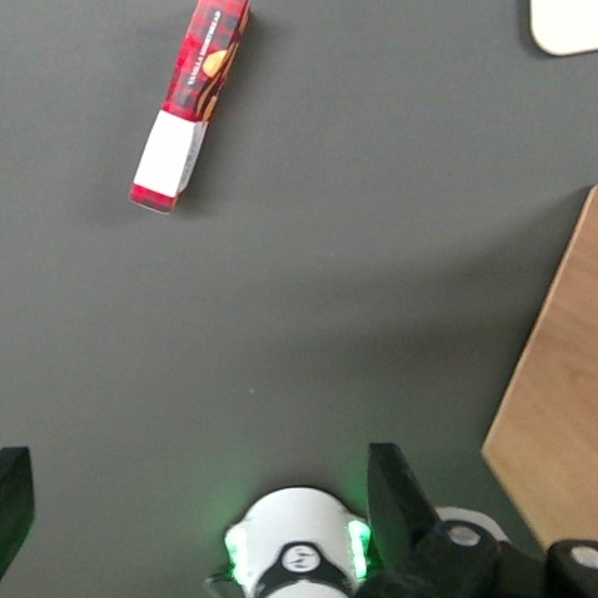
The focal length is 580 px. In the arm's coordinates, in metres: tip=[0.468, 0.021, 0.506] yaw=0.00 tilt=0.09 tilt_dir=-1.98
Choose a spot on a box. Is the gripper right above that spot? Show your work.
Box: pixel (190, 94)
Going straight down, the gripper lands at: (241, 200)
Gap right in the picture: about -0.043 m
Gap up in the picture: about 0.111 m
Picture right, in the arm's axes = (cos(yaw), sin(yaw)) = (cos(0.00), sin(0.00)) = (1.000, 0.000)
Picture up, in the arm's axes = (-sin(yaw), cos(yaw)) = (0.000, 1.000)
Move = gap right * picture right + gap up * picture up = -0.043 * (1.000, 0.000) + 0.111 * (0.000, 1.000) = (-0.043, 0.111) m
Target = tip + move = (0.468, 0.021) + (-0.043, 0.111) = (0.425, 0.132) m
Distance to move = sqrt((-0.043)^2 + 0.111^2) = 0.119 m
Lined up (within 0.02 m)? 0.119 >= 0.02, so no
